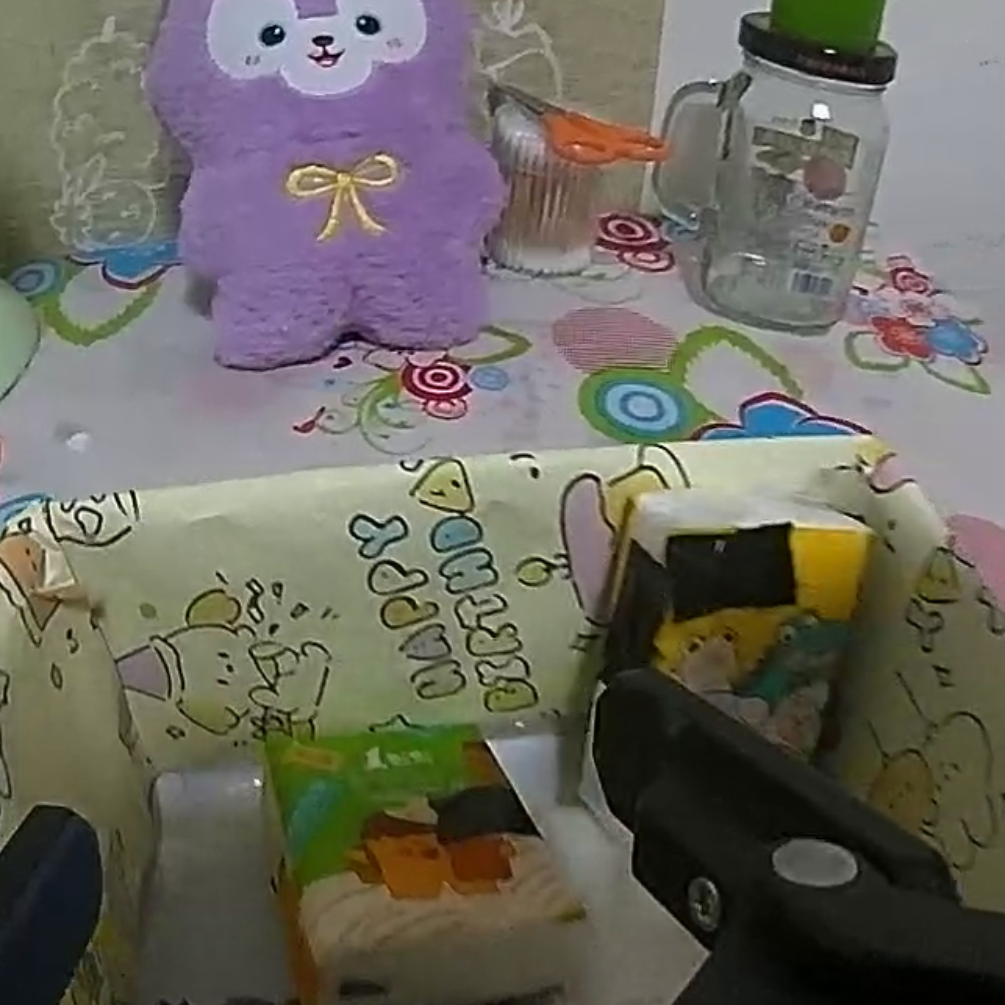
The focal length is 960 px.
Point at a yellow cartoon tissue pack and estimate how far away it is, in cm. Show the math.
Location: (419, 888)
Endpoints: (279, 886), (547, 849)
Apparent size = √((547 - 279)² + (886 - 849)²) = 271 px
Physical size ≈ 5.3 cm
Depth = focal length · physical size / apparent size = 960 · 5.3 / 271 = 18.8 cm
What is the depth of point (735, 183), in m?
0.387
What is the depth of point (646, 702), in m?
0.105
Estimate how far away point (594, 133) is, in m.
0.393
